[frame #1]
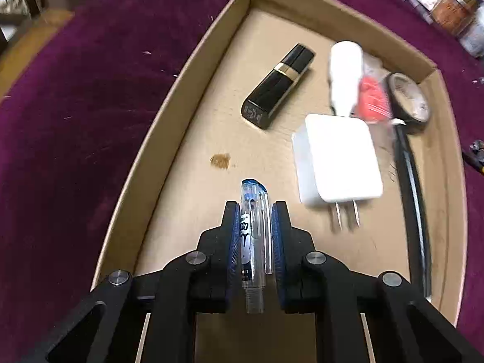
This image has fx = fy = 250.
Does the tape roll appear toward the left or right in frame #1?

right

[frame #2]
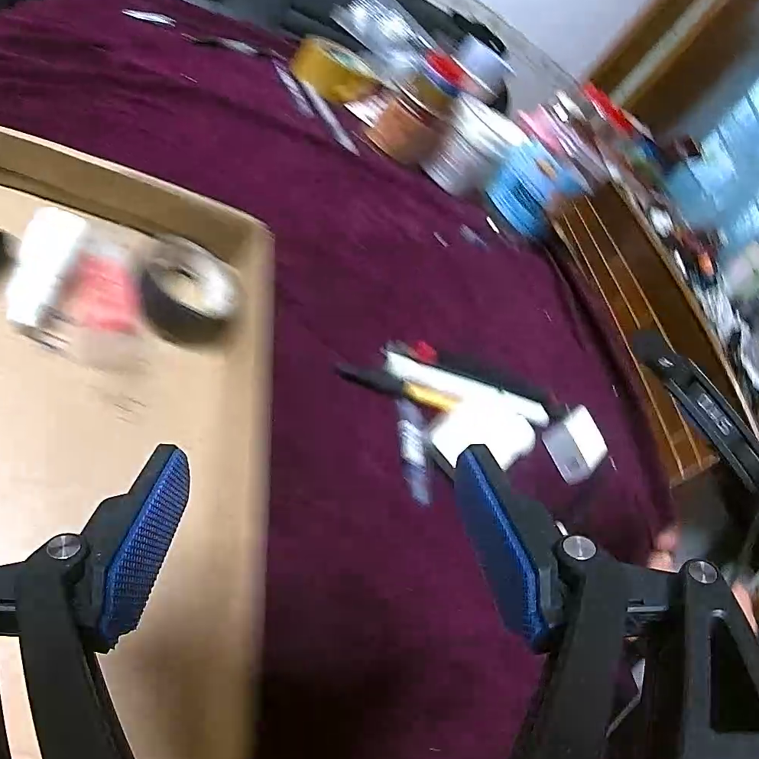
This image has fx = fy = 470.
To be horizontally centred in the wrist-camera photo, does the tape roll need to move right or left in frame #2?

right

